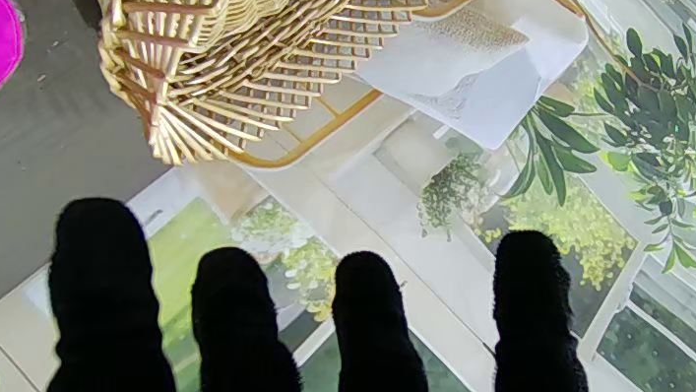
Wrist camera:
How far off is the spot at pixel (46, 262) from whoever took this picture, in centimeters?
50.3cm
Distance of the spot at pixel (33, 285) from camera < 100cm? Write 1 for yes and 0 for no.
1
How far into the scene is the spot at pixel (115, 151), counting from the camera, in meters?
0.427m
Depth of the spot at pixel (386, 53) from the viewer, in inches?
25.0in
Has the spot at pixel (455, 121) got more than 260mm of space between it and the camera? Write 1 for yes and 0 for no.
1
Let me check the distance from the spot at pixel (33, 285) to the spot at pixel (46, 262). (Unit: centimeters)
2.3cm
